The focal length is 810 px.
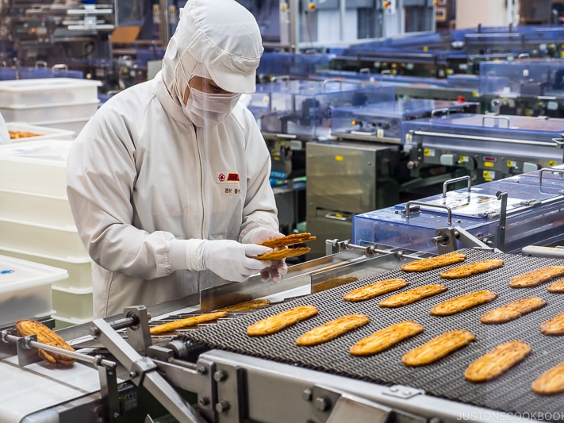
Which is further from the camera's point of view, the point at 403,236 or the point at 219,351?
the point at 403,236

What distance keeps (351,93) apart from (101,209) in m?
4.17

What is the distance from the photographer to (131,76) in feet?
24.7

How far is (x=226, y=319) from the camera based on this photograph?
1.86 m

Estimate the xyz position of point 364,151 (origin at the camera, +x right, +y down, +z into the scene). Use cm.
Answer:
(55, -40, 537)

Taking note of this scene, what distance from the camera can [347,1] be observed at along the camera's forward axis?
9.41 meters

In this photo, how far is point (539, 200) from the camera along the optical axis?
9.73 ft

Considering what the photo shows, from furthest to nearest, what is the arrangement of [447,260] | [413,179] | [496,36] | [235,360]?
[496,36]
[413,179]
[447,260]
[235,360]

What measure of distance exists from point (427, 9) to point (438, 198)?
8256 millimetres

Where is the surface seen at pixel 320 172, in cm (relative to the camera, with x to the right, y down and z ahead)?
(26, -27, 563)

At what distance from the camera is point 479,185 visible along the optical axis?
10.7 ft

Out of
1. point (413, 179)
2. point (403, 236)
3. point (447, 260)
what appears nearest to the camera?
point (447, 260)

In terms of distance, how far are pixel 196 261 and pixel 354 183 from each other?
337cm

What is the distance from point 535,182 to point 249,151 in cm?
135

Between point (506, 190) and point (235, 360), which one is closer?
point (235, 360)

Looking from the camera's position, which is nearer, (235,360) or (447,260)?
(235,360)

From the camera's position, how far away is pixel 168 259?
86.5 inches

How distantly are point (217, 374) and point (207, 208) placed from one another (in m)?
0.98

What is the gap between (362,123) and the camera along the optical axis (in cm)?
570

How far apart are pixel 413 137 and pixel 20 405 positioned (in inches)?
160

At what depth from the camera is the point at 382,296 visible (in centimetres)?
187

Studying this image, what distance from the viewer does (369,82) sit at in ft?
22.8

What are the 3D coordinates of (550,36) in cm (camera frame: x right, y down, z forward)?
(273, -179, 827)
